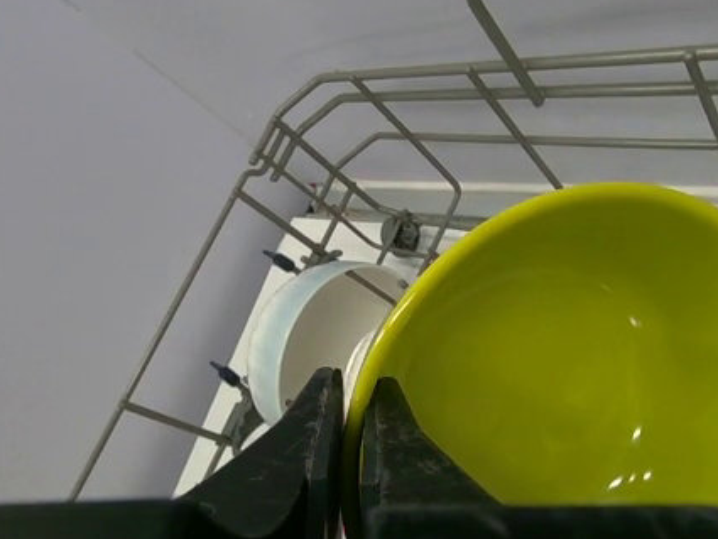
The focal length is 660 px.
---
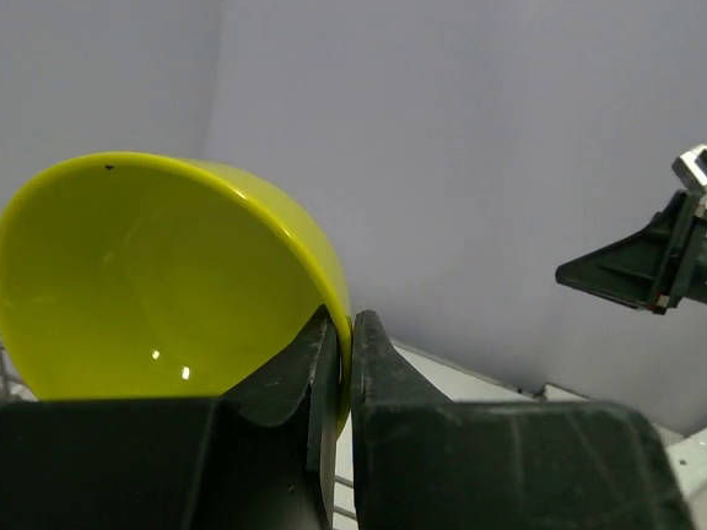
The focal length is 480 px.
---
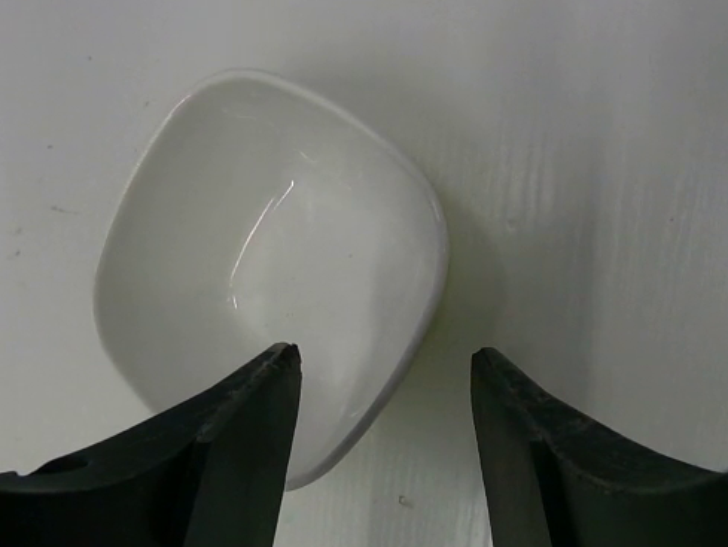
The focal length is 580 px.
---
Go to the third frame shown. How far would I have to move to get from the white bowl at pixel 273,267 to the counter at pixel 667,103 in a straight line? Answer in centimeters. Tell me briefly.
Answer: The distance is about 13.3 centimeters.
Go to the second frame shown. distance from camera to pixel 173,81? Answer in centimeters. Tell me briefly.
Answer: 70.6 centimeters, roughly.
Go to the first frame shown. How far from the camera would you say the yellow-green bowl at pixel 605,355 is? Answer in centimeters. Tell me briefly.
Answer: It's roughly 17.2 centimeters from the lens.
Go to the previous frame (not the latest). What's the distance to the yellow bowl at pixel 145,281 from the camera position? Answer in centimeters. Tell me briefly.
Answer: Close to 18.0 centimeters.
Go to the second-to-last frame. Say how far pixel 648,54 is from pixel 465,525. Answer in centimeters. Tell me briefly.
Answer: Looks like 73.9 centimeters.
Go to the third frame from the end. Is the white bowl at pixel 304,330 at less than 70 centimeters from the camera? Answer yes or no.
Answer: yes
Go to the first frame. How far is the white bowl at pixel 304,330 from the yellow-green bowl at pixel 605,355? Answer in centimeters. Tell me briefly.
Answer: 20.4 centimeters
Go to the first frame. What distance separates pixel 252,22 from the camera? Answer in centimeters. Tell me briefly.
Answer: Close to 41.4 centimeters.
